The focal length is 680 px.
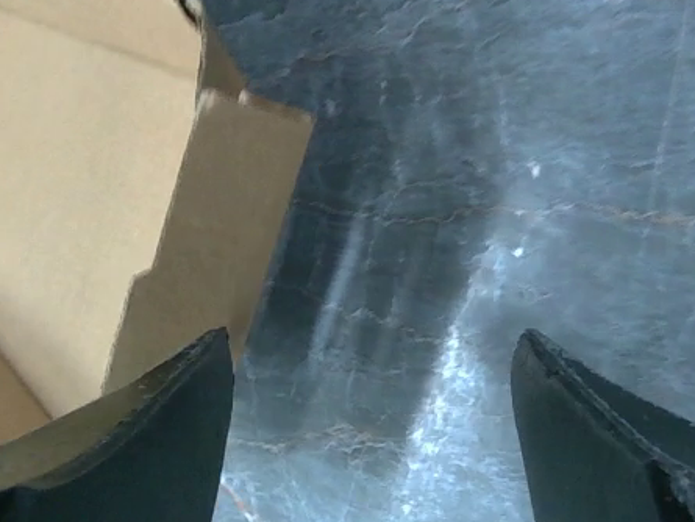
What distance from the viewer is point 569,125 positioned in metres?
0.186

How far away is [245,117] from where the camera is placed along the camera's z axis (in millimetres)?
144

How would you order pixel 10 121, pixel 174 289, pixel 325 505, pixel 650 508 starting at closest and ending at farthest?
pixel 650 508 < pixel 174 289 < pixel 325 505 < pixel 10 121

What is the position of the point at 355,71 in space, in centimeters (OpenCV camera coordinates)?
(0.3, -6.2, 22.2)

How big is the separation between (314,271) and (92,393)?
8.0 centimetres

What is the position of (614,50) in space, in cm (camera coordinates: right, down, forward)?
(7.3, -5.7, 18.0)

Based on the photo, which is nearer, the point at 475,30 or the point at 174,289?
the point at 174,289

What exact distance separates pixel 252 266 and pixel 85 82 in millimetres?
113

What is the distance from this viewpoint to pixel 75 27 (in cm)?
23.3

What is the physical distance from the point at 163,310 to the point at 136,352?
0.011m

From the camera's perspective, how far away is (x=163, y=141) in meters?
0.194

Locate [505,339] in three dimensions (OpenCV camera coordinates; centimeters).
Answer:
(4.6, 2.3, 19.4)

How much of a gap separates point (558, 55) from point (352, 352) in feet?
0.361

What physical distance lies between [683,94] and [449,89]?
0.066m

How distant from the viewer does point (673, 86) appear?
172 mm

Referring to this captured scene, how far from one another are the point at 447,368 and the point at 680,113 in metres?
0.096

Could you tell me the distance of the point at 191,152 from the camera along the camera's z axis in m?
0.138

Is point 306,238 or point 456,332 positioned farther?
point 306,238

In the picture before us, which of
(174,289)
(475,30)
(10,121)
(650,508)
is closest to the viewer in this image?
(650,508)

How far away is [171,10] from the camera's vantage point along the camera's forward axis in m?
0.167

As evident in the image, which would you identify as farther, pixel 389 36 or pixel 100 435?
pixel 389 36

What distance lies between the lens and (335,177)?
0.739 ft

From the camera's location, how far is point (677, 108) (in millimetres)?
172
